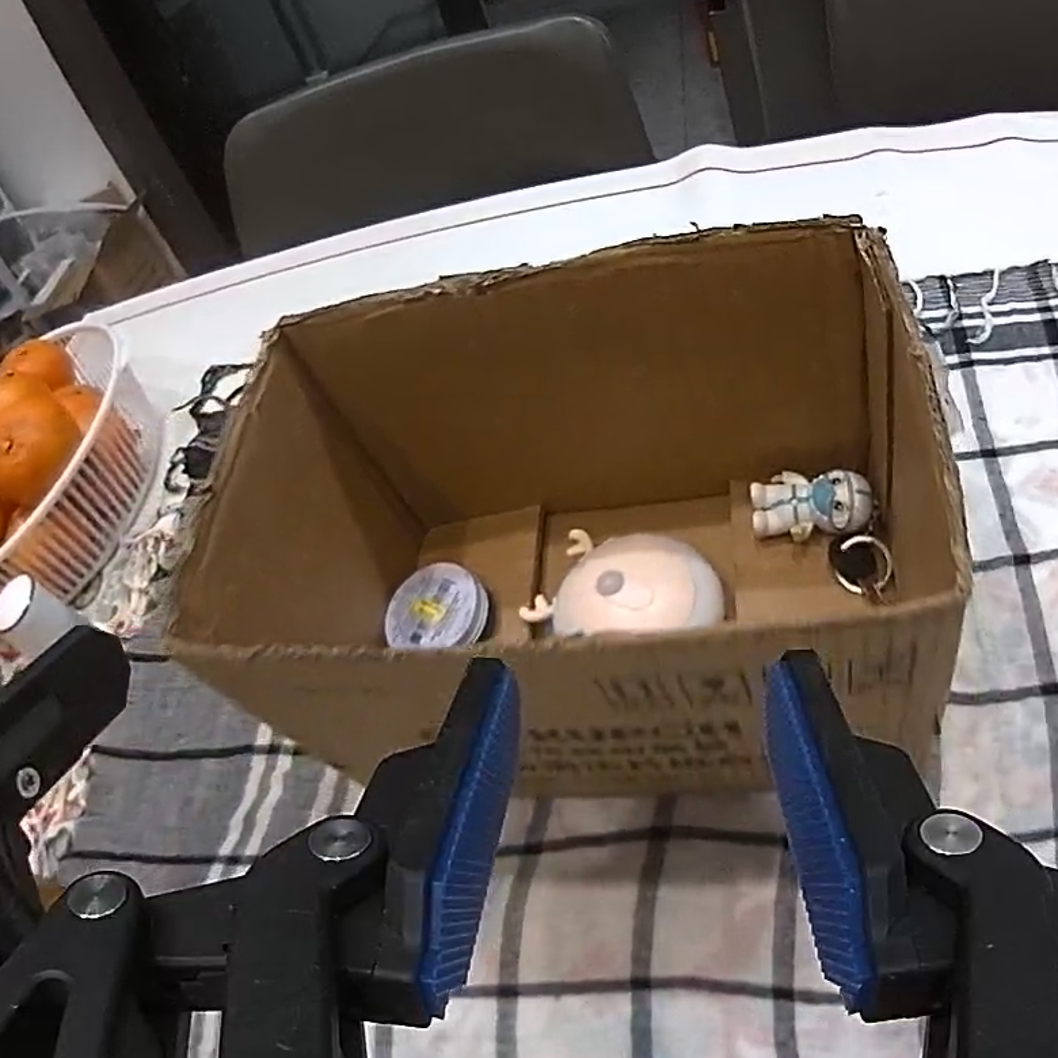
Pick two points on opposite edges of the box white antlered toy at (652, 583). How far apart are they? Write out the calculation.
True span ~ 6.7 cm
Endpoints: (557, 587), (720, 581)
Apparent span = sqrt((720 - 557)**2 + (587 - 581)**2) = 163 px
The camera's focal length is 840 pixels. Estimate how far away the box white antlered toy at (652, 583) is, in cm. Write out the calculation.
Distance from the camera = focal length * true span / apparent span = 840 * 6.7 / 163 = 34.5 cm
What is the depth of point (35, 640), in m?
0.379
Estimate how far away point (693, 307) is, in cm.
30.0
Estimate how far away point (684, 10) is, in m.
2.637
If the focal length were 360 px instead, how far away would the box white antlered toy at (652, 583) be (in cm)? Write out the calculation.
Distance from the camera = focal length * true span / apparent span = 360 * 6.7 / 163 = 14.8 cm
